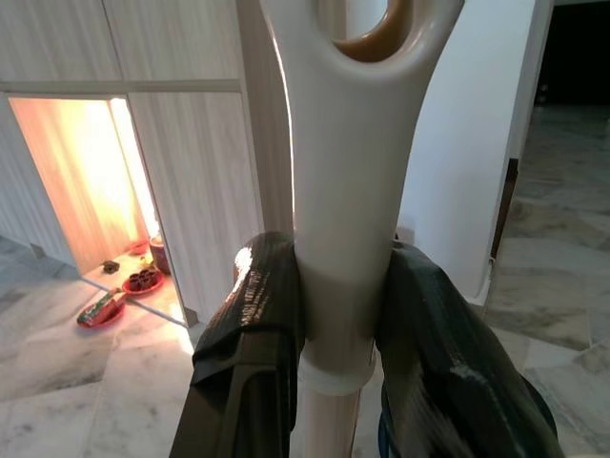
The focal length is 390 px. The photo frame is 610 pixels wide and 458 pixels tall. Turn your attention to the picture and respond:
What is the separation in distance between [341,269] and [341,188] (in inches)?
0.68

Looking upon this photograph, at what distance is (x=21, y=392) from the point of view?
3.822 ft

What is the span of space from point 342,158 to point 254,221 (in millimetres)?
894

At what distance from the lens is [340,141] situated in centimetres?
6.6

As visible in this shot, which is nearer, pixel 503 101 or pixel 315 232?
pixel 315 232

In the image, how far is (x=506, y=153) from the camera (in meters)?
1.034

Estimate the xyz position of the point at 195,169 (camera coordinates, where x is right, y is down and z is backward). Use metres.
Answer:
(-0.284, -0.150, -0.978)

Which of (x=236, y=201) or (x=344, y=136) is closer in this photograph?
(x=344, y=136)

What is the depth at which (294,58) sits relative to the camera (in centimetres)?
6.1

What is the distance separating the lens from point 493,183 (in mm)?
1069

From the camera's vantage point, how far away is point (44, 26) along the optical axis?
1.041 m

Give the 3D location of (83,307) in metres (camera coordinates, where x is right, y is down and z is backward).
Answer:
(-0.881, 0.306, -1.513)

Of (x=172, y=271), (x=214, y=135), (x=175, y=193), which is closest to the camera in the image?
(x=214, y=135)

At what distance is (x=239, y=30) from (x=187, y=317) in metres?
0.952

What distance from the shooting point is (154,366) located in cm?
121.5

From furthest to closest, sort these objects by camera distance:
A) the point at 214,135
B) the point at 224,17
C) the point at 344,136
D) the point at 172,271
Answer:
the point at 172,271, the point at 214,135, the point at 224,17, the point at 344,136

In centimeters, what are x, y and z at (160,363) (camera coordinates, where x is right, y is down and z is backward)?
(-46.8, 42.2, -122.5)

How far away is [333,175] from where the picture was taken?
0.226 ft

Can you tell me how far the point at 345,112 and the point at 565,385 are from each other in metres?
1.280

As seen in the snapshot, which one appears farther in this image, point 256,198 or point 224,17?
point 256,198

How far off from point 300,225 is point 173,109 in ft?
3.109

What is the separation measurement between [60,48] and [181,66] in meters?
0.451

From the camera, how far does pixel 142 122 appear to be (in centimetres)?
100.1
